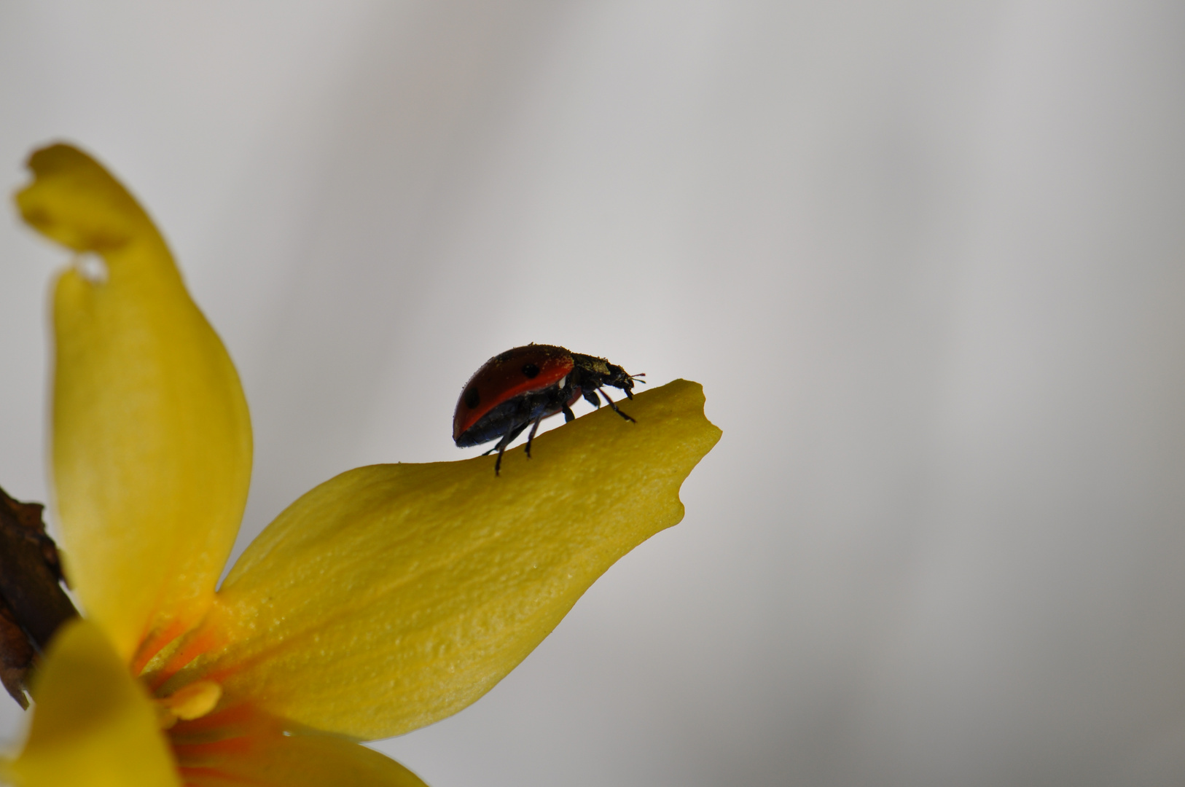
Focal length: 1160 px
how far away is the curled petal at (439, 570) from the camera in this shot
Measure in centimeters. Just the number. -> 3.8
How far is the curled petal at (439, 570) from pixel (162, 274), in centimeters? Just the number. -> 1.3
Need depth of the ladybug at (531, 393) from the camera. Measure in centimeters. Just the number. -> 4.4
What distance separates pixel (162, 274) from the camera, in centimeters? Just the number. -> 3.1
